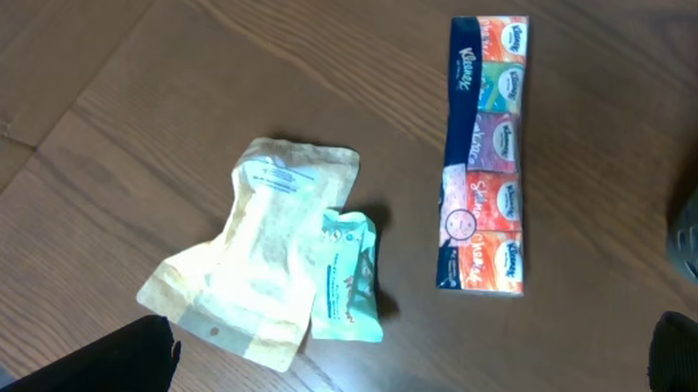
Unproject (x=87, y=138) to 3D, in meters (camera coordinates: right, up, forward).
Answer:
(-0.311, 0.068, 0.530)

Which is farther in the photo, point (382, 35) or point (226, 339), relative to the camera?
point (382, 35)

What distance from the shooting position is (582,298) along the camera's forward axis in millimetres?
400

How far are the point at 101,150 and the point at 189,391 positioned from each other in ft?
0.958

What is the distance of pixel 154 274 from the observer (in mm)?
422

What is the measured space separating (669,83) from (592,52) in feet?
0.274

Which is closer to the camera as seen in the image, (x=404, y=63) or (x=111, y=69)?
(x=404, y=63)

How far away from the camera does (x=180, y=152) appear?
50.5 centimetres

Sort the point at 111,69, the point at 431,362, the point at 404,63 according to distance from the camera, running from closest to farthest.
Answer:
the point at 431,362 < the point at 404,63 < the point at 111,69

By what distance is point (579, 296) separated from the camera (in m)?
0.401

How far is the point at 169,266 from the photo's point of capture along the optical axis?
42.8 cm

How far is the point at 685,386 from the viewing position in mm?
80

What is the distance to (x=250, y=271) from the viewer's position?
425mm

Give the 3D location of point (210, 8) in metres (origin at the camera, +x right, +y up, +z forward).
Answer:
(-0.169, 0.231, 0.538)

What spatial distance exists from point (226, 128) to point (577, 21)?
0.410 meters

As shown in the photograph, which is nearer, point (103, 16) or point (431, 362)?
point (431, 362)

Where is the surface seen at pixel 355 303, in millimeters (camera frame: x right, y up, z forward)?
(7, -98, 394)

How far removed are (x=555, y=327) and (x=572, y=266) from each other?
0.201ft

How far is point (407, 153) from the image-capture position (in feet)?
1.505

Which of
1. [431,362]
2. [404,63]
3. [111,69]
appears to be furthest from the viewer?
[111,69]

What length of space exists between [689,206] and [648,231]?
0.144 ft

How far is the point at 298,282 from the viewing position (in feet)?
1.461

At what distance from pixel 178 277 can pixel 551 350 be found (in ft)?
1.189
